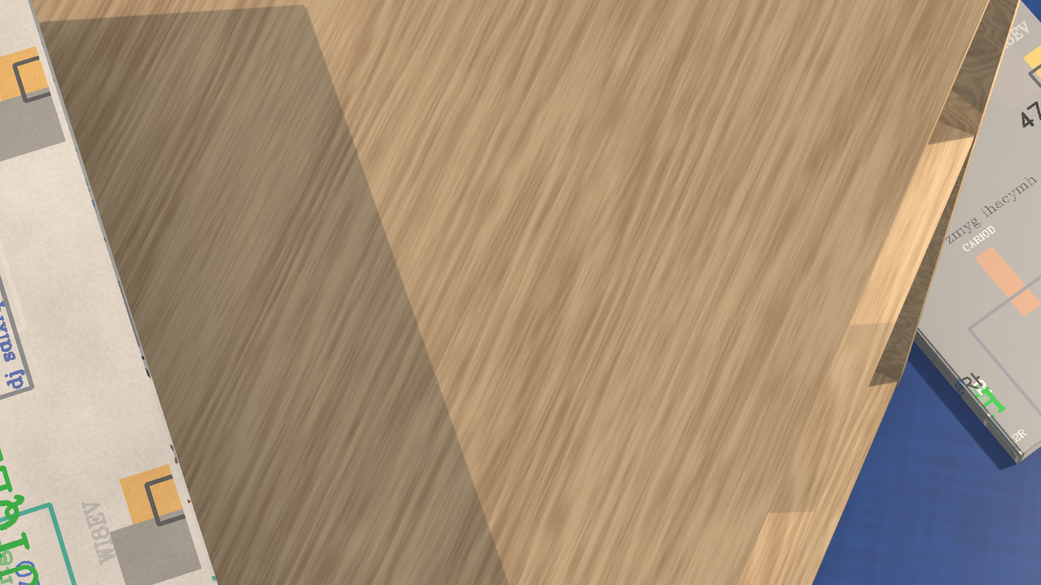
the spot at pixel (542,229) further than 50 inches from cam
(A) No (B) Yes
=> (A) No
the spot at pixel (868,550) further than 100 inches from cam
(A) Yes (B) No
=> (B) No
the spot at pixel (93,533) further than 20 inches from cam
(A) No (B) Yes
=> (B) Yes
the spot at pixel (411,130) further than 50 inches from cam
(A) Yes (B) No
=> (B) No
the spot at pixel (306,305) further than 51 inches from cam
(A) Yes (B) No
=> (B) No
the spot at pixel (427,337) further than 20 inches from cam
(A) Yes (B) No
=> (A) Yes
What's the distance to the spot at pixel (969,569) from the camera position?
(A) 51 inches (B) 110 inches
=> (A) 51 inches
